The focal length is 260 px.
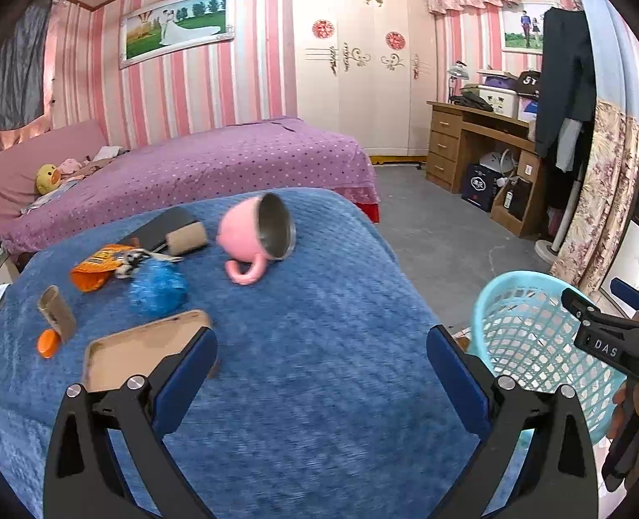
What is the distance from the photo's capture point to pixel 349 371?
17.9cm

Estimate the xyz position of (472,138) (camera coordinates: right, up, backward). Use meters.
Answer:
(1.200, 0.945, -1.592)

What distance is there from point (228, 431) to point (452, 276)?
1116 mm

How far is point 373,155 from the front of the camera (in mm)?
2457

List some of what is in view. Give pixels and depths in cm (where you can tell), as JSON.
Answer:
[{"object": "wooden desk", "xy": [479, 147], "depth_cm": 163.1}, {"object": "blue blanket", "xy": [320, 309], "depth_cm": 23.4}, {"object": "orange cap", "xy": [49, 343]}, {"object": "flowered curtain", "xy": [599, 193]}, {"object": "purple bed", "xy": [221, 168], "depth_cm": 87.7}, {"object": "brown cardboard tray", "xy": [142, 351], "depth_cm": 18.7}]

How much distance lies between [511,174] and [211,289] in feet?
6.36

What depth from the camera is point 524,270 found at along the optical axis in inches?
40.80

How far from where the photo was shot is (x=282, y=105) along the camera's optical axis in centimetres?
246.6

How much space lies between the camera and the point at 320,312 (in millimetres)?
231

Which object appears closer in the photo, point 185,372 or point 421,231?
point 185,372

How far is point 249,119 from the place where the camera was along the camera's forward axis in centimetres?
245.3

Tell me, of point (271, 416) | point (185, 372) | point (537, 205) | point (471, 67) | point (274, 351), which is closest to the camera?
point (185, 372)

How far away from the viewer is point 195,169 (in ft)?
2.84

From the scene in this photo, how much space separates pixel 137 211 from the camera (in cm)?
83.7

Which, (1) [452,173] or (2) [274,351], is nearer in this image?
(2) [274,351]

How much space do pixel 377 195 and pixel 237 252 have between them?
88.7 cm

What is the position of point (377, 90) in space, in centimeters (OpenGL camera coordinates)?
(56.5, 164.3, -207.5)

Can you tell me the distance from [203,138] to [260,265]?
1612 mm
